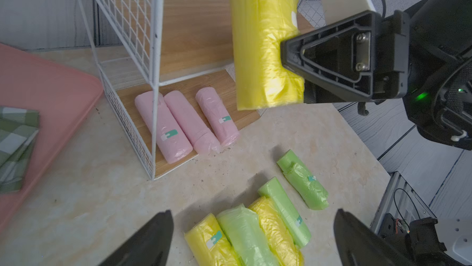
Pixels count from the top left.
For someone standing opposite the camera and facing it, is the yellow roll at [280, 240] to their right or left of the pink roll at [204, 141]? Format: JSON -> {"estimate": "left"}
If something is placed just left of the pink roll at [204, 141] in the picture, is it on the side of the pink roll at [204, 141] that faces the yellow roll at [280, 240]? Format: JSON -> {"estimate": "no"}
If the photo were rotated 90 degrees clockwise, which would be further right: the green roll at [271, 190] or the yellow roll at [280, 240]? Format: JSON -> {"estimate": "the green roll"}
